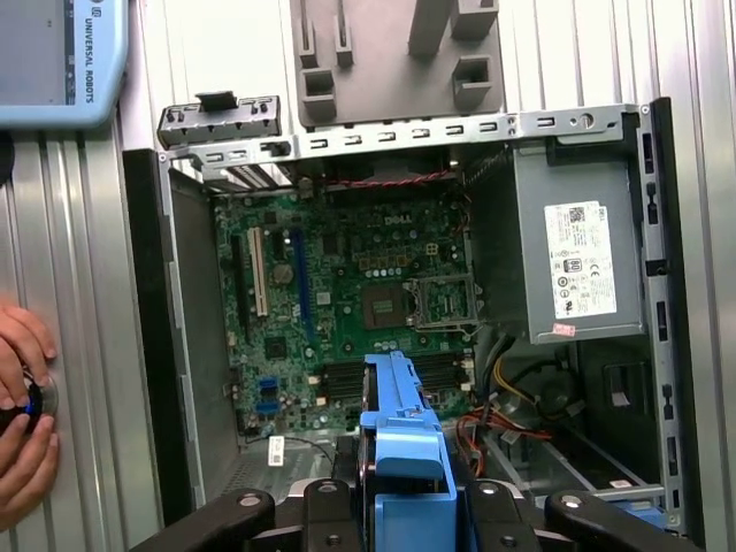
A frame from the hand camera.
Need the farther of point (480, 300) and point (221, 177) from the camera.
point (480, 300)
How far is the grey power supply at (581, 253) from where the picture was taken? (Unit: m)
0.31
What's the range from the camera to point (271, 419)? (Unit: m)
0.45
